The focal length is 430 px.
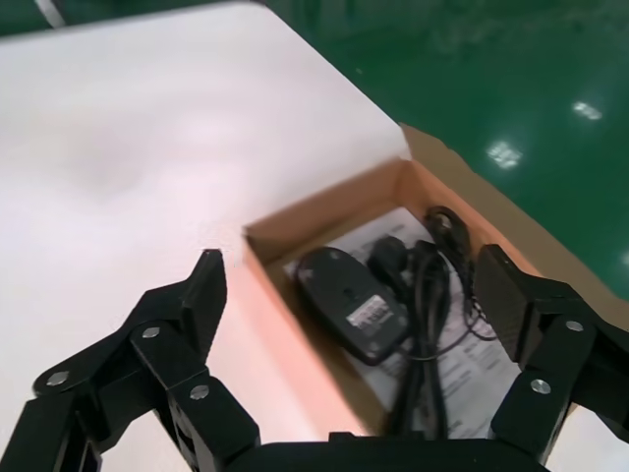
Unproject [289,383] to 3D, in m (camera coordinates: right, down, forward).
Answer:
(-0.019, 0.113, 0.328)

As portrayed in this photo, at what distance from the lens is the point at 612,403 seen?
9.8 cm

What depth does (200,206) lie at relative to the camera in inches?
16.96

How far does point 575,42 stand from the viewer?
97.86 inches

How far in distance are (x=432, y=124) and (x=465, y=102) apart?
0.829 ft

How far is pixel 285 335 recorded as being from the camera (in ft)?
1.158

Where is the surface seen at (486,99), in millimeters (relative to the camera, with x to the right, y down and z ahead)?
(821, -647, 2023)

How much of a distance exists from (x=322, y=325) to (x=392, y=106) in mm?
1735

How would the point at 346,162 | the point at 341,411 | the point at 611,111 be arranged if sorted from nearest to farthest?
1. the point at 341,411
2. the point at 346,162
3. the point at 611,111

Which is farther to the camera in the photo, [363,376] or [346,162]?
[346,162]

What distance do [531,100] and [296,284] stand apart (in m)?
2.124

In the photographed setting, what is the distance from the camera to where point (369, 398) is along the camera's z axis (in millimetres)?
326

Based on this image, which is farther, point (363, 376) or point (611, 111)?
point (611, 111)

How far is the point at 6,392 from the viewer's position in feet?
0.985

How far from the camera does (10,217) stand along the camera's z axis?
0.394 m

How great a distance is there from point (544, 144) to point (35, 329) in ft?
6.589

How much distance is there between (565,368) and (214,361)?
286 mm

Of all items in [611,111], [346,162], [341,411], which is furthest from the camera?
[611,111]

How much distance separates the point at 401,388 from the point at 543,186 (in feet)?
5.329

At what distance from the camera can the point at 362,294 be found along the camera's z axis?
1.167 feet

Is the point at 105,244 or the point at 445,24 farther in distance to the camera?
the point at 445,24

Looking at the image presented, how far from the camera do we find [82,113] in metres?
0.495

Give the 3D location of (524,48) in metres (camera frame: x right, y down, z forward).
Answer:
(1.190, -1.062, 2.402)
